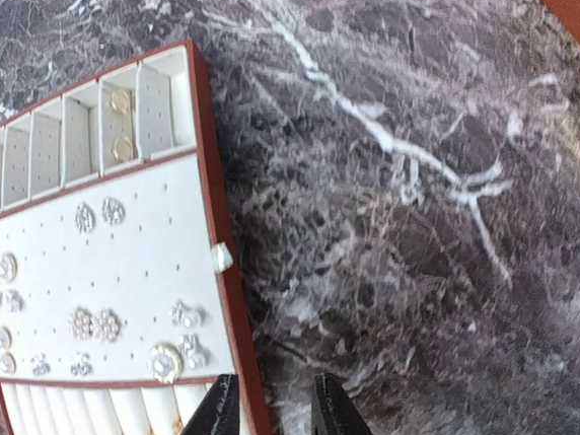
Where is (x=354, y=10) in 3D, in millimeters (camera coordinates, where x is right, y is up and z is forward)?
(36, 112, 164)

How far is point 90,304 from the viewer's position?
13.1cm

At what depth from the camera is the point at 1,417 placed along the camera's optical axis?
147 millimetres

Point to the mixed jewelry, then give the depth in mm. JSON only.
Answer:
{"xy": [109, 324], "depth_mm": 126}

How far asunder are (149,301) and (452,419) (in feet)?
0.472

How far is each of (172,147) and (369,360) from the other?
13.0 cm

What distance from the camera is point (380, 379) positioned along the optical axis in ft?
0.449

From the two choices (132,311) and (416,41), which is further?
(416,41)

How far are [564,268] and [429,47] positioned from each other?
0.431 feet

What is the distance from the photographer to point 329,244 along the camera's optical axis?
14.8cm

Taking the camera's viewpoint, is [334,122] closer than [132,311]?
No

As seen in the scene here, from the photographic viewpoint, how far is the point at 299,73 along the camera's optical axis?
6.36 inches

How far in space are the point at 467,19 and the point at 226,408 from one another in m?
0.212

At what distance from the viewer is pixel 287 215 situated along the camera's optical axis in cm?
15.2

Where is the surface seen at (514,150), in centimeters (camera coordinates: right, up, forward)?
(11.1, 3.2, 14.5)

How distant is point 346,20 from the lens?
0.164 metres

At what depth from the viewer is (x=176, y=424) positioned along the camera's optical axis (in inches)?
4.82
